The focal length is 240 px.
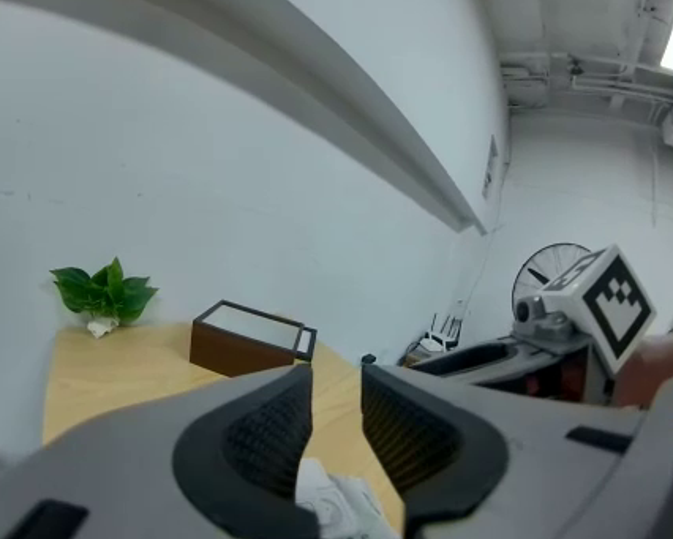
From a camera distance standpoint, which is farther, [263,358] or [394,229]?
[394,229]

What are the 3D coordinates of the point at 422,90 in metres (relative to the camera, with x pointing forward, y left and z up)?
(0.733, -0.329, 0.675)

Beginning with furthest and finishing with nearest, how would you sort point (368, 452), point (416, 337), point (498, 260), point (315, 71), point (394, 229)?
point (498, 260)
point (416, 337)
point (394, 229)
point (315, 71)
point (368, 452)

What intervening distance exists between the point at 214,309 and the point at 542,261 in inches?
80.09

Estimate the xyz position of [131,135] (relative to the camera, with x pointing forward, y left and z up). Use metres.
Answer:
(0.348, 0.414, 0.260)

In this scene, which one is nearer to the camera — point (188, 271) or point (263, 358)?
point (263, 358)

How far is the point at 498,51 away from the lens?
4.831ft

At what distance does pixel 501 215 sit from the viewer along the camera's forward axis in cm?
235.2

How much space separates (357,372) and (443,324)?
6.612 ft

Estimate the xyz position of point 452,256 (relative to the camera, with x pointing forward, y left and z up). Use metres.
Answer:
(2.064, -1.068, 0.105)

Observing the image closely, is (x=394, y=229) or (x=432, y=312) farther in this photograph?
(x=432, y=312)

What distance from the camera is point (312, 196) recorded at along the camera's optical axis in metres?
0.734

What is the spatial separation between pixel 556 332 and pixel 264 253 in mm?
662

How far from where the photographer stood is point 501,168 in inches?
86.47

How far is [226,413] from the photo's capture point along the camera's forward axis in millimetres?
68

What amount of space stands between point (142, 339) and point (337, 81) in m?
0.843

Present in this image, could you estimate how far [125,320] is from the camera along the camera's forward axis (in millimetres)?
426

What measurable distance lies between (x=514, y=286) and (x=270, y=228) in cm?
180.0

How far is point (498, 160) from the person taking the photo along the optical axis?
204.4cm

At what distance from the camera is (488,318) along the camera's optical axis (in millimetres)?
2333

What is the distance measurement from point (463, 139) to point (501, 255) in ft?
5.573

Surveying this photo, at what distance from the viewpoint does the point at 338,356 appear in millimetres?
639

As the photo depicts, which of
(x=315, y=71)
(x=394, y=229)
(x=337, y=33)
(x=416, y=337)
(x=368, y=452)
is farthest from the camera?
(x=416, y=337)
